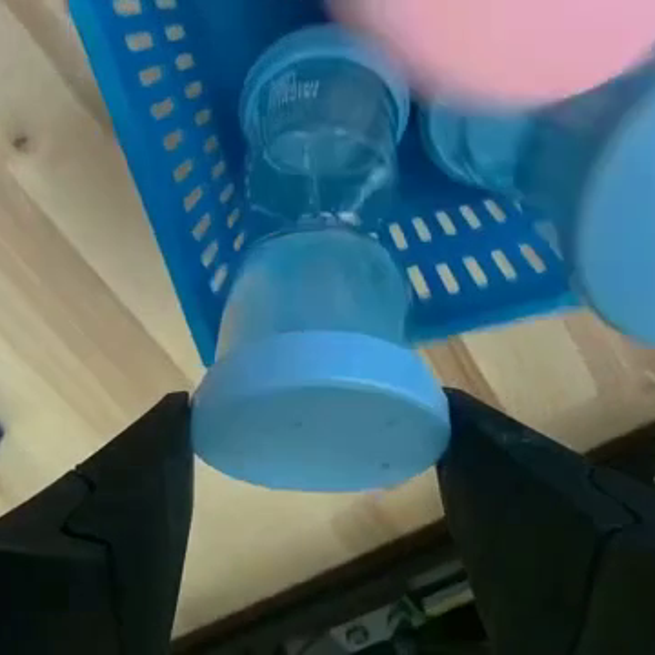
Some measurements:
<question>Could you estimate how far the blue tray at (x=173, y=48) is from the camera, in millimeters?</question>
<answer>133</answer>
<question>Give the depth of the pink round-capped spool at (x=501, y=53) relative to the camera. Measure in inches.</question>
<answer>2.7</answer>
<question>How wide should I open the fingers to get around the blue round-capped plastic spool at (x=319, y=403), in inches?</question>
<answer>1.5</answer>
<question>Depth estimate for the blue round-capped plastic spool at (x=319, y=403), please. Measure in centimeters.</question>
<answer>8.8</answer>
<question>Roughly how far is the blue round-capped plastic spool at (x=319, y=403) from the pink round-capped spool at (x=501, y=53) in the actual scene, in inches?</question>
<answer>2.0</answer>
